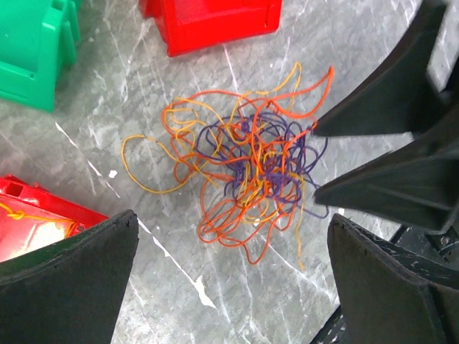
[request] Hey, can you tell whether the gripper is left or right of the red tray at (10, 237) in this picture?
[reply] right
[request] If I nudge the gripper to the left, will it move away from the small red bin at (199, 24)? Write 1 for yes and 0 for no.
[reply] 0
[request] To get the red tray at (10, 237) onto the small red bin at (199, 24), is the required image direction down or up?
[reply] up
